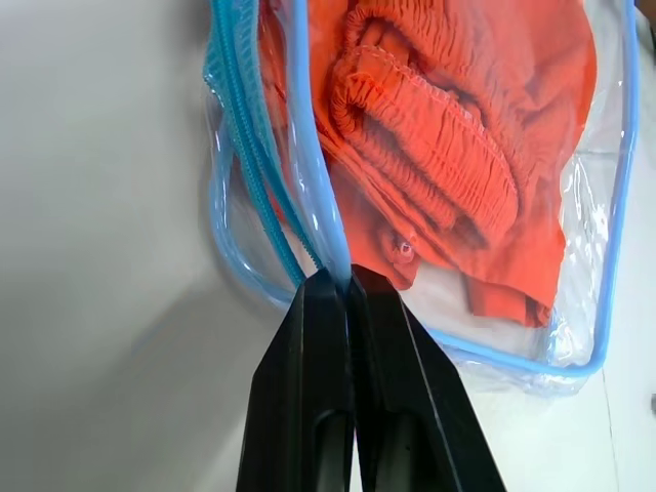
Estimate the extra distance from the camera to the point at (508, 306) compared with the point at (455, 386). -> 10.4 cm
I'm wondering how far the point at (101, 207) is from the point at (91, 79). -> 3.1 cm
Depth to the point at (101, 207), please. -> 9.2 cm
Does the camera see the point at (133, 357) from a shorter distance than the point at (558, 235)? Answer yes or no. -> Yes
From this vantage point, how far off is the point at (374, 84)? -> 9.9 cm
